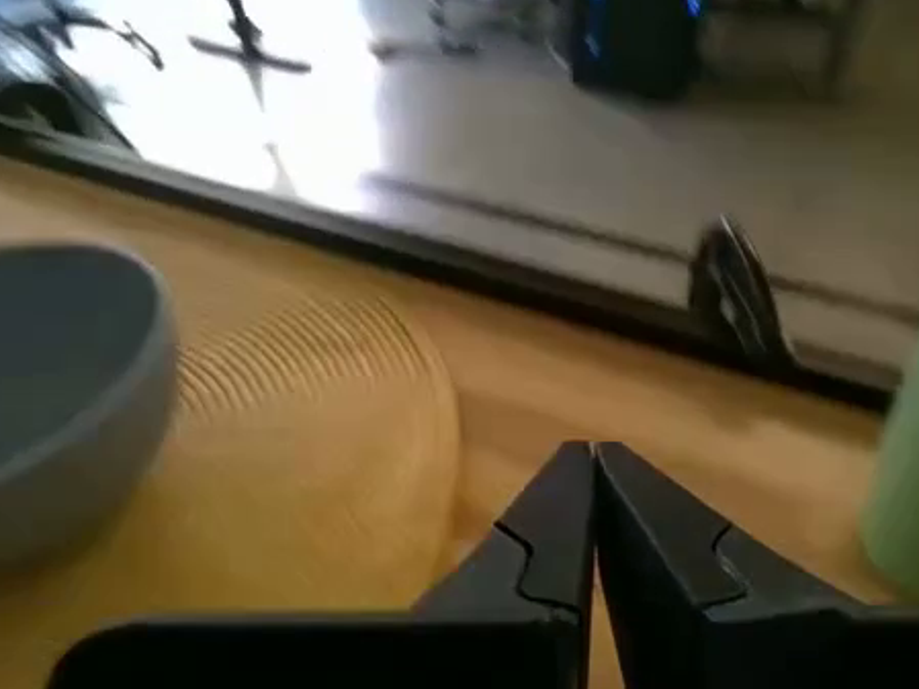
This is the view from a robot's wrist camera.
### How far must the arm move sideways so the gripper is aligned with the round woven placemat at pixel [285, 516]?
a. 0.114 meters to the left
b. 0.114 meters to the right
a.

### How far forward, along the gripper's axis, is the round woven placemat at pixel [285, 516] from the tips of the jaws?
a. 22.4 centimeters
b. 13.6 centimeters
b.

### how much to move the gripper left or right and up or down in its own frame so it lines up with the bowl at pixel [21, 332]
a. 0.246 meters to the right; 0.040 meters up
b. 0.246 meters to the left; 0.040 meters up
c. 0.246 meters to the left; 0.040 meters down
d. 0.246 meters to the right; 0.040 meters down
c.

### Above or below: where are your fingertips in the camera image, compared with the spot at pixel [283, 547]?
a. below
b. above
b.

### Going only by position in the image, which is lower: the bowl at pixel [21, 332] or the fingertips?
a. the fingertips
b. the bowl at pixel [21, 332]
a.

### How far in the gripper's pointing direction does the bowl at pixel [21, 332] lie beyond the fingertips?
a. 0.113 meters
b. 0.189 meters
b.

